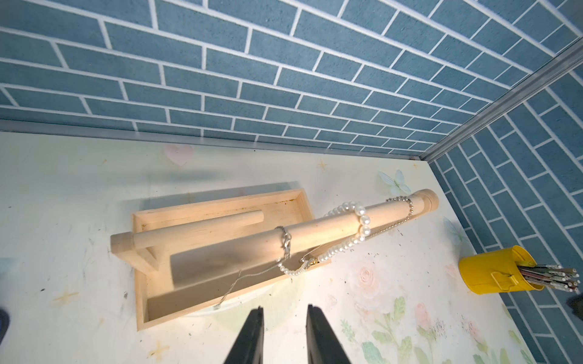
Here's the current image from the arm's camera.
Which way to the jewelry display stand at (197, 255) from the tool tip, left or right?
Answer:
Left.
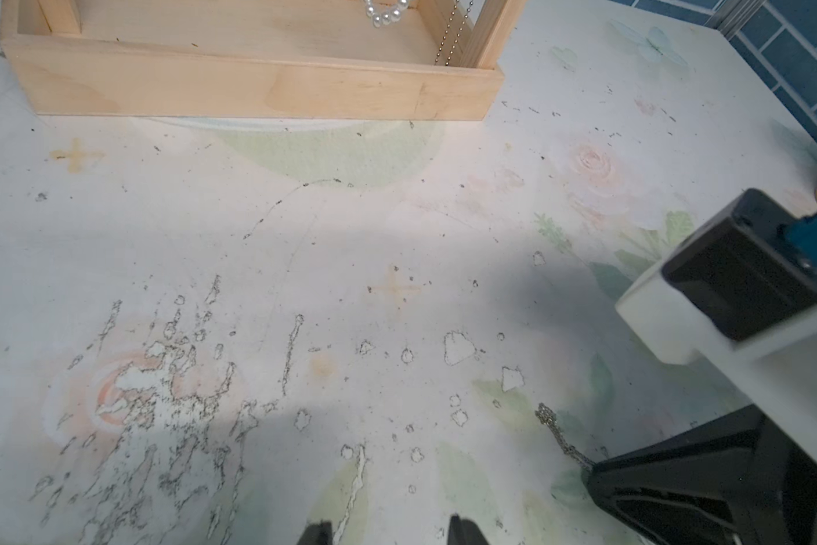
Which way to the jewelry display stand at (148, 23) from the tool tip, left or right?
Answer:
Left.
